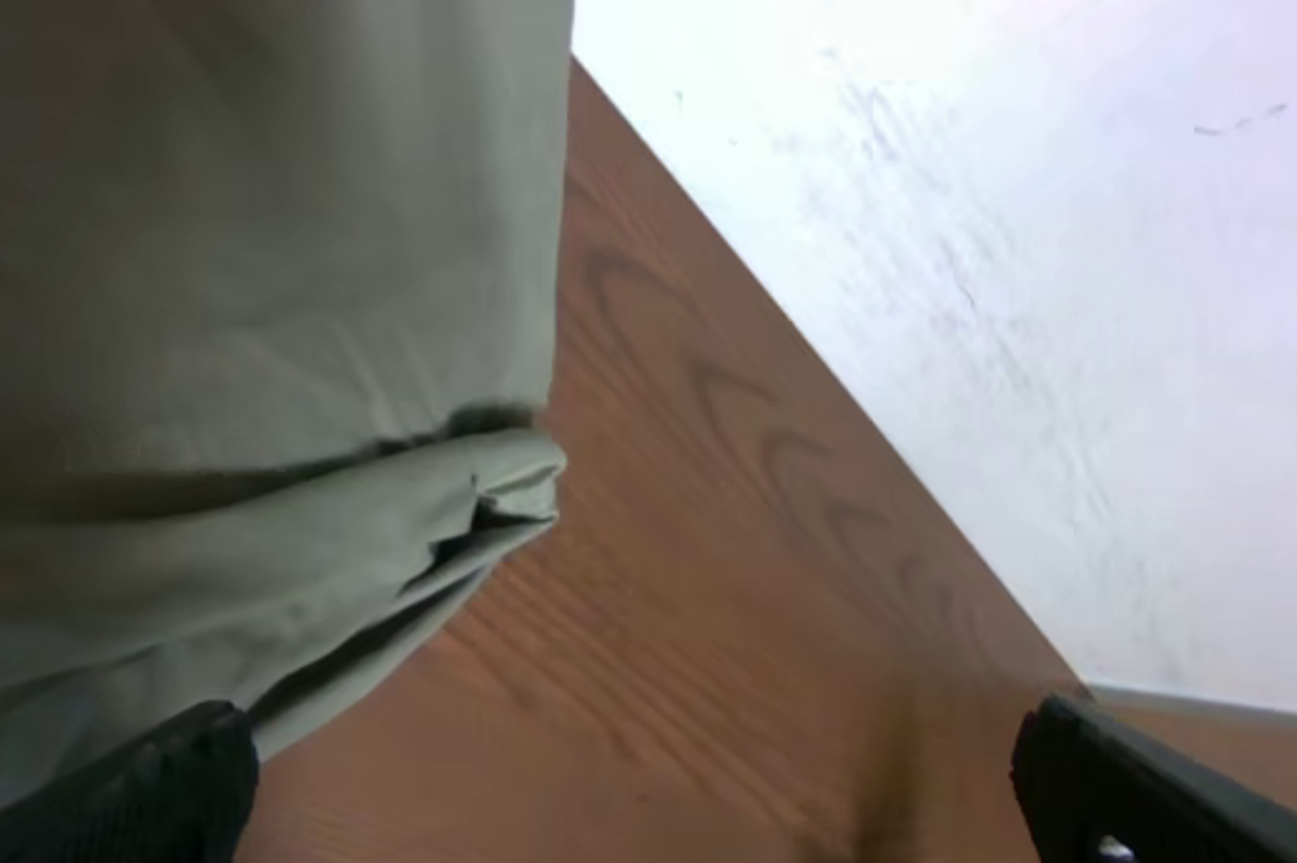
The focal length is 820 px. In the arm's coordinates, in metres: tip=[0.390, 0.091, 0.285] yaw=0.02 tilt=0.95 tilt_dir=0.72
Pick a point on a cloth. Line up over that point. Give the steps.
Cloth: at (194, 209)
Going straight down, the gripper lands at: (190, 627)
Error right in the image ~ -0.002 m
Error up in the image ~ 0.107 m
Image right, in the arm's axes = (cos(yaw), sin(yaw)) = (cos(0.02), sin(0.02)) = (1.000, 0.020)
Image up, in the arm's axes = (-sin(yaw), cos(yaw)) = (-0.020, 1.000)
Move = error right * image right + error up * image up = -0.002 * (1.000, 0.020) + 0.107 * (-0.020, 1.000) = (-0.004, 0.107) m
New position = tip + move = (0.390, 0.091) + (-0.004, 0.107) = (0.386, 0.198) m
Distance to move = sqrt((-0.004)**2 + 0.107**2) = 0.107 m
Already lined up (within 0.02 m)? 0.107 >= 0.02, so no
